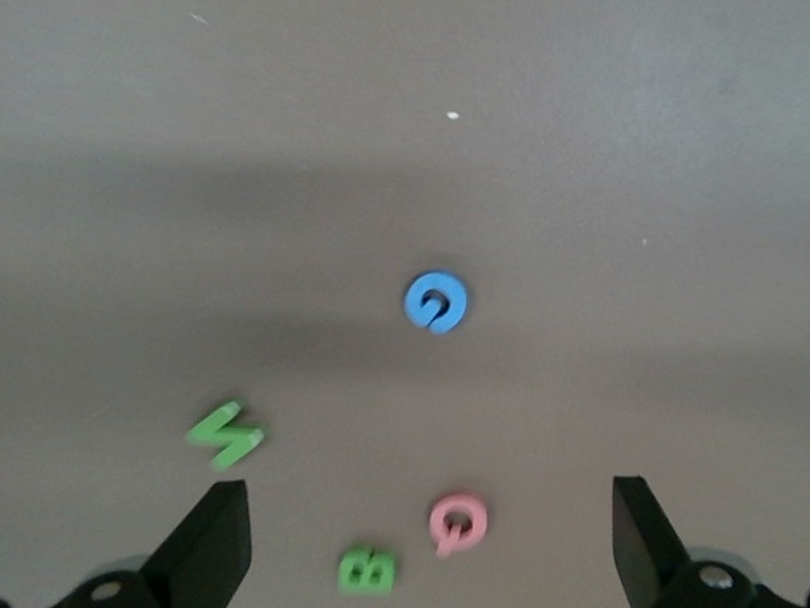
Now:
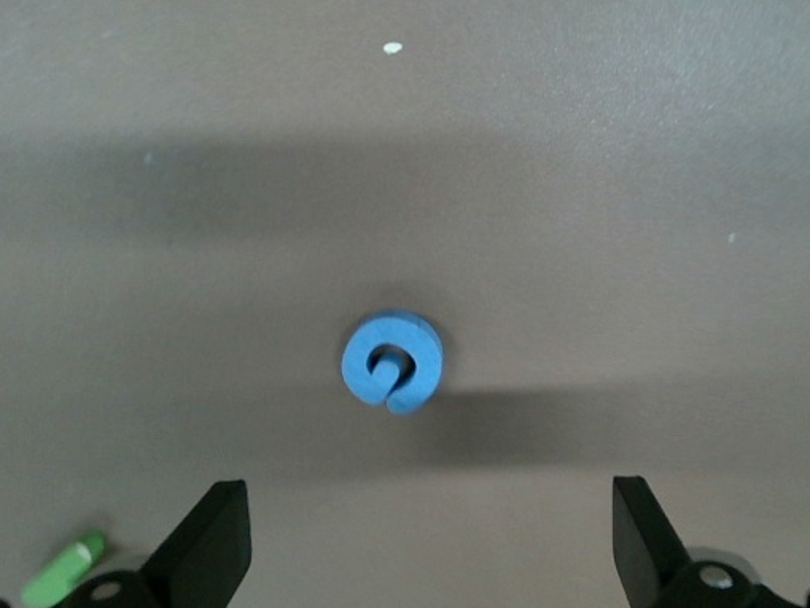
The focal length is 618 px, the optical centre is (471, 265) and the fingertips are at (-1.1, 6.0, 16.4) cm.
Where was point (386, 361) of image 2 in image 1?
[432, 300]
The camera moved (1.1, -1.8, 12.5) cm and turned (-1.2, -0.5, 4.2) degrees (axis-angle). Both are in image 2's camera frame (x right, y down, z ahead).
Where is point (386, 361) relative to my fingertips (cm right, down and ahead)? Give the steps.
Match in image 1: (432, 300)
Lens distortion: small
Corrected for the turn = (432, 300) rotated by (1.2, 0.5, -4.2) degrees = (440, 290)
Disparity in y = 290 - 361 = -71 px
Pixels from centre = 290 - 265 = 25 px
Depth = (focal length * move down - pixels from centre * move ahead) / disparity = (618 * (-1.8) - 25 * 12.5) / (-71) = (-1112.4 - 312.5) / (-71) = -1424.9 / (-71) = 20.1 cm
Right of the camera = (x - centre x) * depth / focal length = (386 - 471) * 20.1 / 618 = -2.8 cm
Down from the camera = (y - centre y) * depth / focal length = (361 - 265) * 20.1 / 618 = 3.1 cm
Offset = (right, down, depth) - fingertips = (-2.8, 3.1, 20.1) - (-1.1, 6.0, 16.4) = (-1.7, -2.9, 3.7) cm
Between the fingers? no
